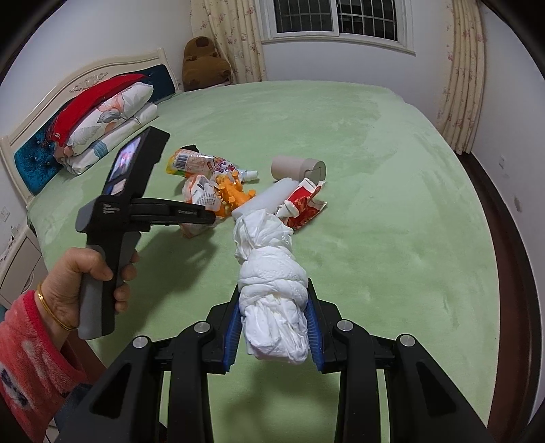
From the viewpoint of this photo, the point at 230,121 is 63 centimeters away.
From the viewpoint of this photo, the point at 298,391 is 14 centimeters away.
From the viewpoint of this photo, the point at 346,113 is 58 centimeters away.
From the viewpoint of this photo, the point at 184,102 is 118 centimeters away.
